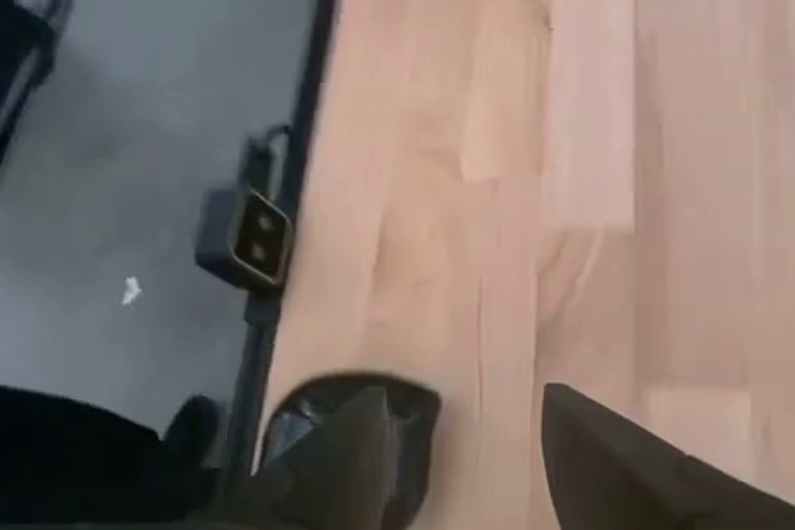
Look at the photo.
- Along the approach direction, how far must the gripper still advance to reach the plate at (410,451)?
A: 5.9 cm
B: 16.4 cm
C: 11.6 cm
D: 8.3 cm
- C
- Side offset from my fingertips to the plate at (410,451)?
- Left by 1.3 cm
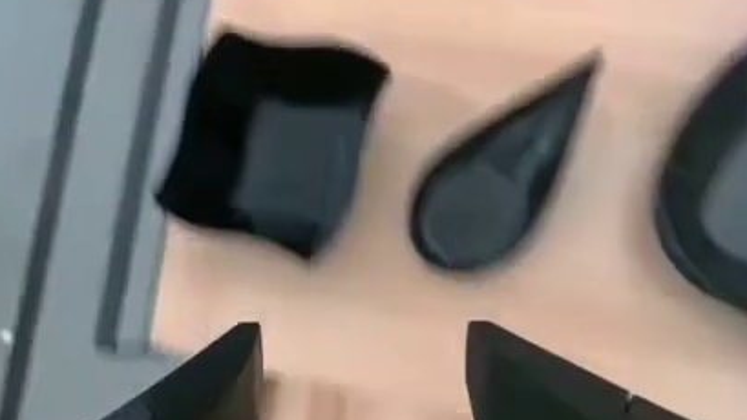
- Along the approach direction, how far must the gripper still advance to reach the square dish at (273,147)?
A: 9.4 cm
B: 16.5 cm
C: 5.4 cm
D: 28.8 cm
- B
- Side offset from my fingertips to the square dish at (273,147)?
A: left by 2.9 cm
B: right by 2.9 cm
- A
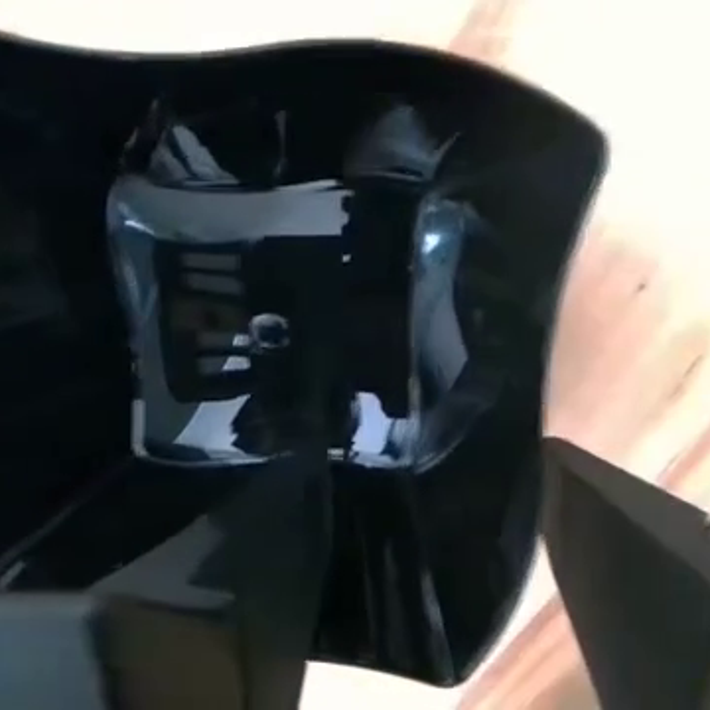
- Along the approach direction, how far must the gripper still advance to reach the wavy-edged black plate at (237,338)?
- 0.9 cm
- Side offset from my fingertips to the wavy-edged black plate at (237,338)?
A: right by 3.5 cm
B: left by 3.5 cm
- B
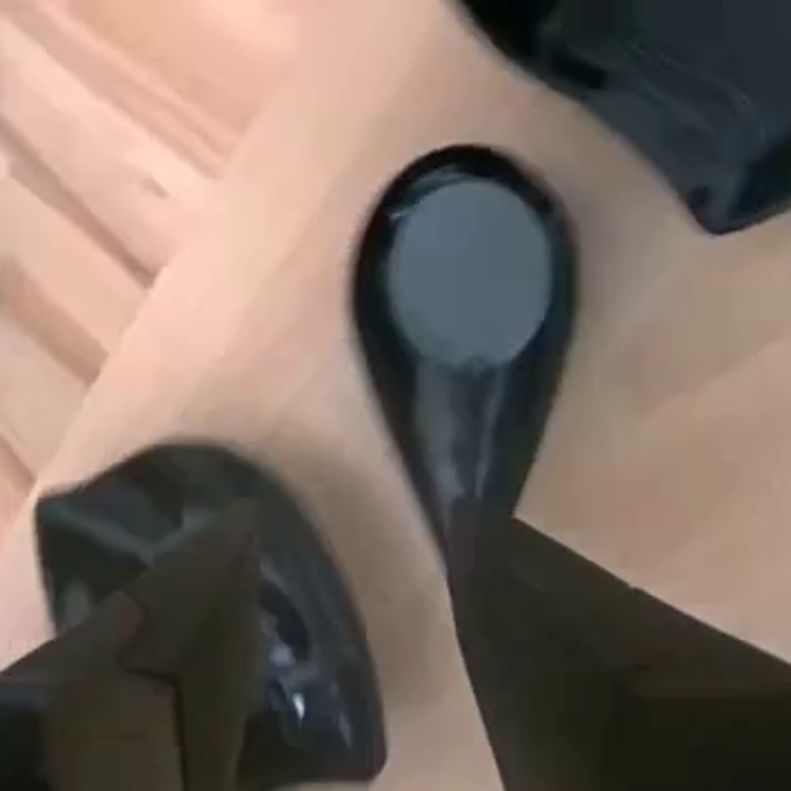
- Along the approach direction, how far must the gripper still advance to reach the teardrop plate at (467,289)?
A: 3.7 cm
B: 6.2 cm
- B
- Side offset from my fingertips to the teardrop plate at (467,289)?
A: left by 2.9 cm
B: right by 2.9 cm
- B
